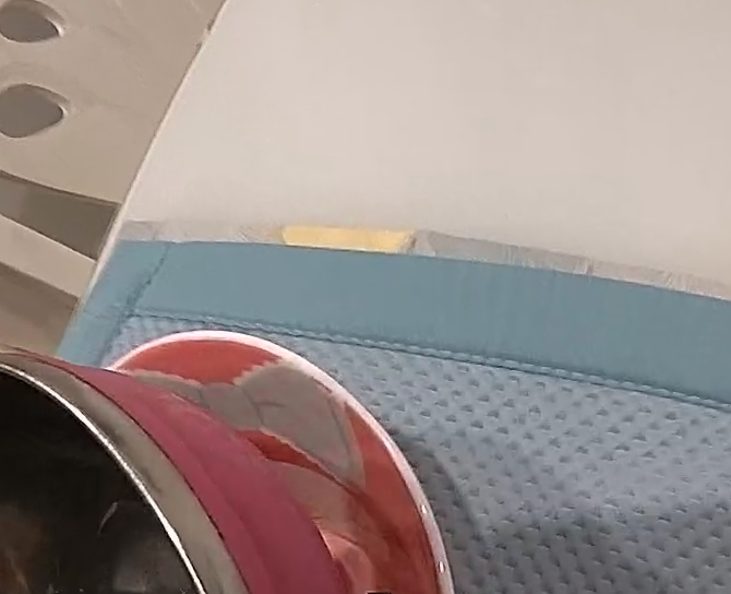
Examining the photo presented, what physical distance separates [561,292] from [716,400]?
0.200ft

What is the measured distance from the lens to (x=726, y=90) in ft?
0.813

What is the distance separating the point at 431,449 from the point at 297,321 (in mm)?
68

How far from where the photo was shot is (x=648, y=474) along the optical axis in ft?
0.605

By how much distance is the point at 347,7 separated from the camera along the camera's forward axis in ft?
1.107

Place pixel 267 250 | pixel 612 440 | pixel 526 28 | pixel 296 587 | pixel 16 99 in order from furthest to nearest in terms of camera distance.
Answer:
pixel 16 99 > pixel 526 28 > pixel 267 250 > pixel 612 440 > pixel 296 587

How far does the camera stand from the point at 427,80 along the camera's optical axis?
29.5 cm

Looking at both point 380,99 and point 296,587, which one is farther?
point 380,99

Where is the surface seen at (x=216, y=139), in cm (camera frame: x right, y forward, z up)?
(-7.1, 32.1, 8.0)

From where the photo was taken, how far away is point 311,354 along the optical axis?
0.235 m

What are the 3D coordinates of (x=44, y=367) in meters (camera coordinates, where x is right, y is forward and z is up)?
(-0.051, 0.098, -0.010)

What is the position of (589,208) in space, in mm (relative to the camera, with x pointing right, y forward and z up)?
(83, 242, 36)

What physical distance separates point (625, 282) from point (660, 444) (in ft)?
0.176

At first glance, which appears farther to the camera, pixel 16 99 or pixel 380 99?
pixel 16 99

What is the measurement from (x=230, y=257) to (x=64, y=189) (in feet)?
0.554

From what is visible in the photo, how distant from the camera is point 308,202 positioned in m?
0.283

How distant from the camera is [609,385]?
200mm

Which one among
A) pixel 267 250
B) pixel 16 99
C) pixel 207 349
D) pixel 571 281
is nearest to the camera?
pixel 207 349

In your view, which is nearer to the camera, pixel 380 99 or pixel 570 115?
pixel 570 115

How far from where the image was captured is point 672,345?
0.644 ft

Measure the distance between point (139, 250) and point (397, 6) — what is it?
7.04 inches

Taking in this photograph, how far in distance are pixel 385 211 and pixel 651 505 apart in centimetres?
14.9

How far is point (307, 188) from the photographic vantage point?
0.287m
